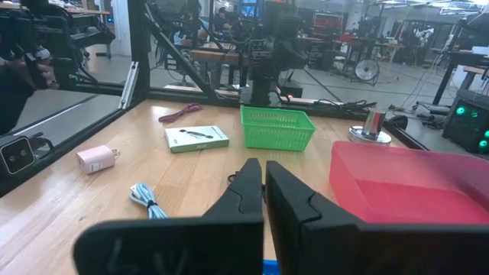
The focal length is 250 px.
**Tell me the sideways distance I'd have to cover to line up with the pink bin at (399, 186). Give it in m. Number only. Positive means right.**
0.264

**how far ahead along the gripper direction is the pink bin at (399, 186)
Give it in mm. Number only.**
279

